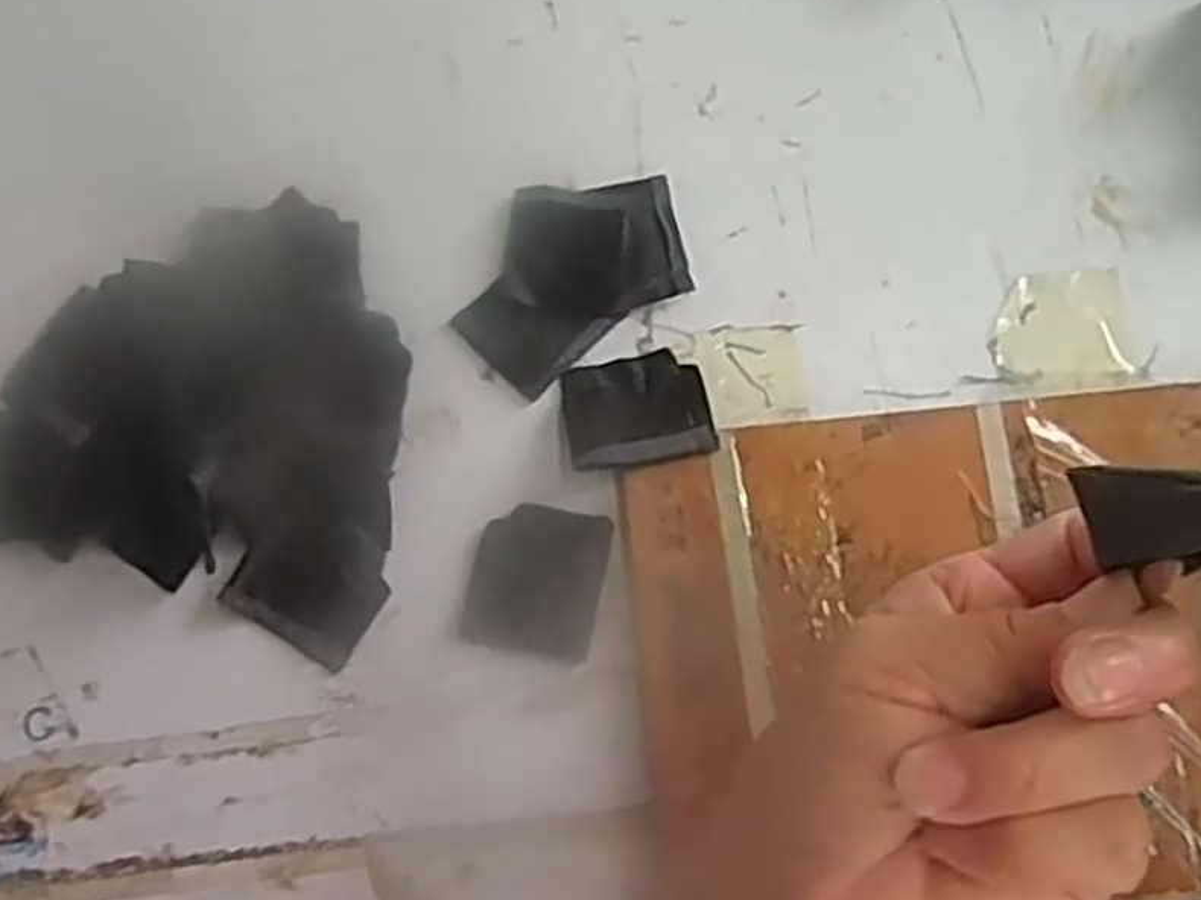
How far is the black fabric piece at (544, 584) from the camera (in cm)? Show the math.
Edge pixels: (548, 505), (515, 654)
Actual size ≈ 5.7 cm
Size in pixels = √((548 - 515)² + (654 - 505)²) = 153 px
Focal length ≈ 1120 px
Depth = focal length × actual size / size in pixels = 1120 × 5.7 / 153 = 41.7 cm
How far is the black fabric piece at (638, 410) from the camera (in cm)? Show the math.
Edge pixels: (561, 427), (708, 396)
Actual size ≈ 5.7 cm
Size in pixels = √((708 - 561)² + (427 - 396)²) = 150 px
Depth = focal length × actual size / size in pixels = 1120 × 5.7 / 150 = 42.6 cm
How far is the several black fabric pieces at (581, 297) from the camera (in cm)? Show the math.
Edge pixels: (454, 331), (667, 181)
Actual size ≈ 10.3 cm
Size in pixels = √((667 - 454)² + (331 - 181)²) = 261 px
Depth = focal length × actual size / size in pixels = 1120 × 10.3 / 261 = 44.2 cm
